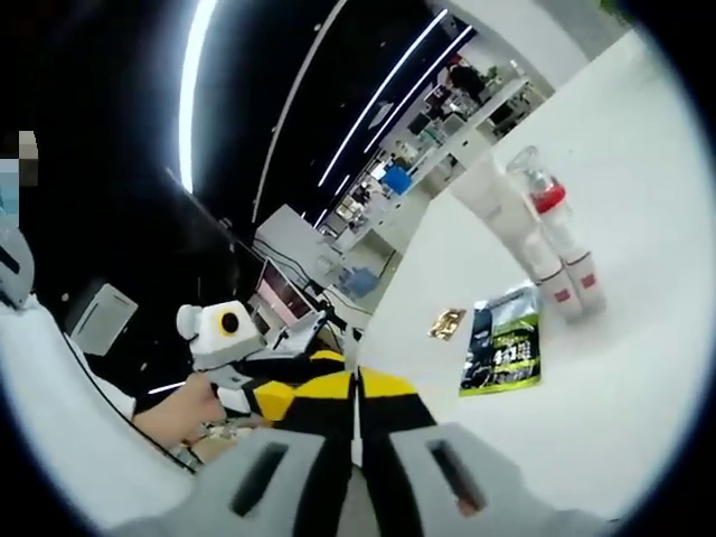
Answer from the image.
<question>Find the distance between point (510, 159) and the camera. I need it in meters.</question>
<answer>0.58 m</answer>
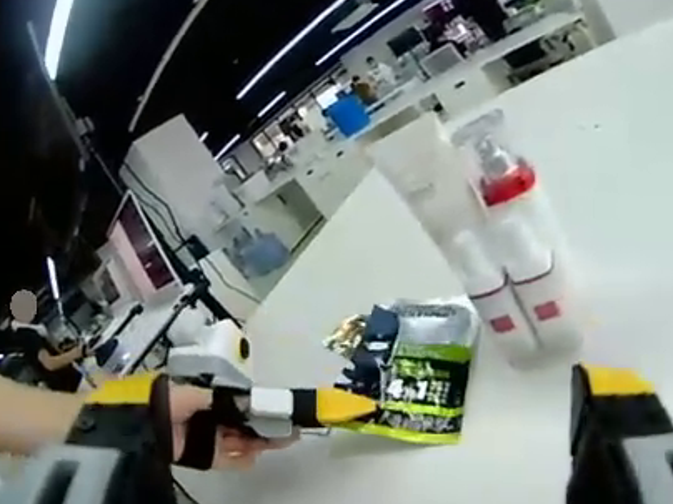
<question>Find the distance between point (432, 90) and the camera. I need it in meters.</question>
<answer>2.27 m</answer>
